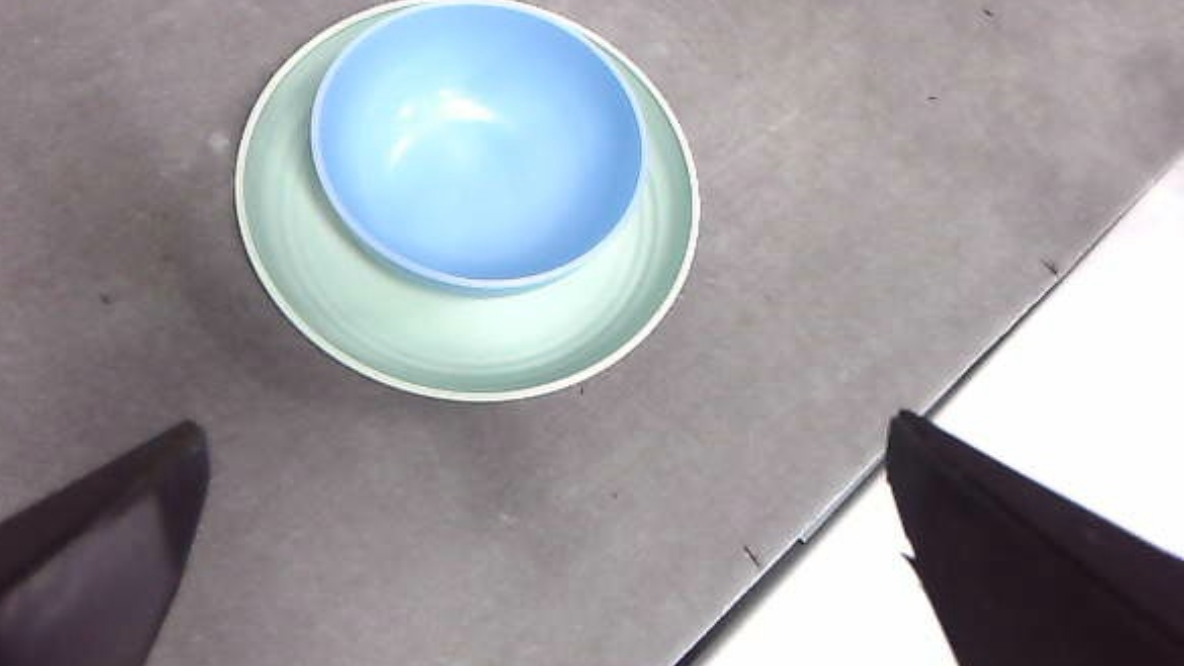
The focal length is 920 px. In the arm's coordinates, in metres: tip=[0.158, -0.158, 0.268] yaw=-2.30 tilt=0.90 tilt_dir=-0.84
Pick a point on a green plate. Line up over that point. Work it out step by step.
Green plate: at (417, 337)
Spot straight below the gripper: (463, 653)
Error right in the image ≈ -0.025 m
Error up in the image ≈ 0.115 m
Image right, in the arm's axes = (cos(yaw), sin(yaw)) = (cos(-2.30), sin(-2.30)) = (-0.666, -0.746)
Image up, in the arm's axes = (-sin(yaw), cos(yaw)) = (0.746, -0.666)
Move = error right × image right + error up × image up = -0.025 × (-0.666, -0.746) + 0.115 × (0.746, -0.666) = (0.102, -0.058) m
Target = tip + move = (0.158, -0.158) + (0.102, -0.058) = (0.260, -0.216) m
Length of the move = √(0.102² + (-0.058)²) = 0.117 m
Lined up before moving (within 0.02 m)? 0.117 ≥ 0.02, so no
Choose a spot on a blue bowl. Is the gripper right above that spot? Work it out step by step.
Blue bowl: at (480, 134)
Spot straight below the gripper: (463, 653)
Error right in the image ≈ -0.003 m
Error up in the image ≈ 0.220 m
Image right, in the arm's axes = (cos(yaw), sin(yaw)) = (cos(-2.30), sin(-2.30)) = (-0.666, -0.746)
Image up, in the arm's axes = (-sin(yaw), cos(yaw)) = (0.746, -0.666)
Move = error right × image right + error up × image up = -0.003 × (-0.666, -0.746) + 0.220 × (0.746, -0.666) = (0.166, -0.144) m
Target = tip + move = (0.158, -0.158) + (0.166, -0.144) = (0.324, -0.302) m
Length of the move = √(0.166² + (-0.144)²) = 0.220 m
Lined up (within 0.02 m)? 0.220 ≥ 0.02, so no
